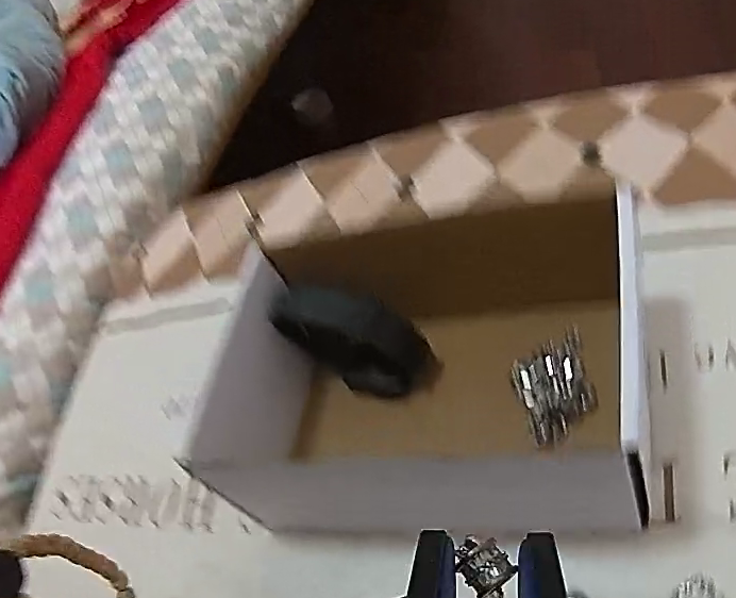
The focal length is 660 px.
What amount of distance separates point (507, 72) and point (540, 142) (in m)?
1.005

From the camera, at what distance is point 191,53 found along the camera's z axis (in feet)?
2.658

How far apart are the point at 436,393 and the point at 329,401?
5.9cm

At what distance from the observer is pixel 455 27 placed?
1.555 metres

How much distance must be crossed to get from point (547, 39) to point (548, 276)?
1233 mm

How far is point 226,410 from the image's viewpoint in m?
0.283

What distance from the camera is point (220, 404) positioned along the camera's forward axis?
281 millimetres

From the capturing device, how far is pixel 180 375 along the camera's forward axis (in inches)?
15.97

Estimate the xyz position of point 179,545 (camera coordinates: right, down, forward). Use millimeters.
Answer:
(-104, 125, 321)

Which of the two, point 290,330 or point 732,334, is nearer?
point 732,334

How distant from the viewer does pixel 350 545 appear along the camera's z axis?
27.8 centimetres

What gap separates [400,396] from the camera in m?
0.318

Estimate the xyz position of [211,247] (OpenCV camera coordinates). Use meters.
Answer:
(-0.118, -0.040, 0.483)

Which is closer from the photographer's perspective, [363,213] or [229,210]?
[363,213]

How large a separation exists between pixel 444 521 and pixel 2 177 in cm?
72.3

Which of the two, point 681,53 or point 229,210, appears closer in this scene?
point 229,210

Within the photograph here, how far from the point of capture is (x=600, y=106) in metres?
0.401

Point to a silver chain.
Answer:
(485, 568)
